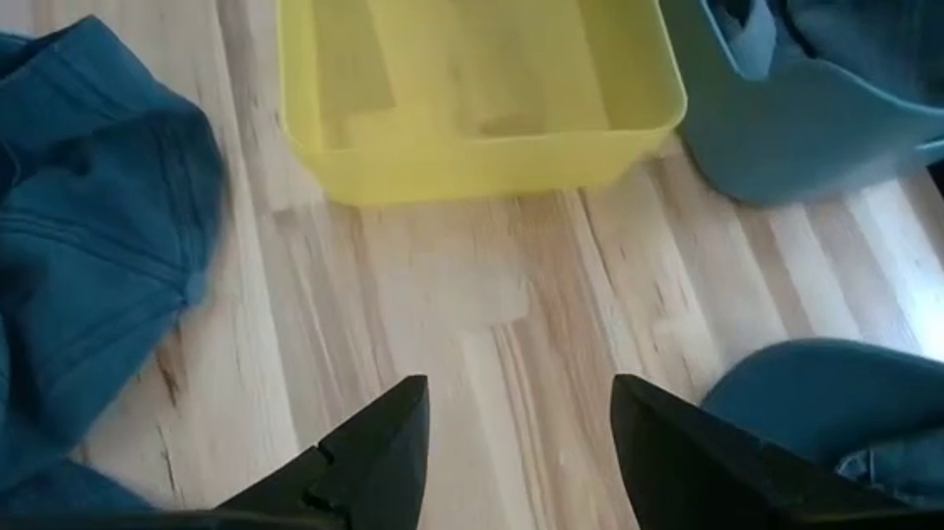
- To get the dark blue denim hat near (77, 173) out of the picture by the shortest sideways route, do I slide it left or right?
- left
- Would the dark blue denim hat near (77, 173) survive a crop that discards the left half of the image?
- no
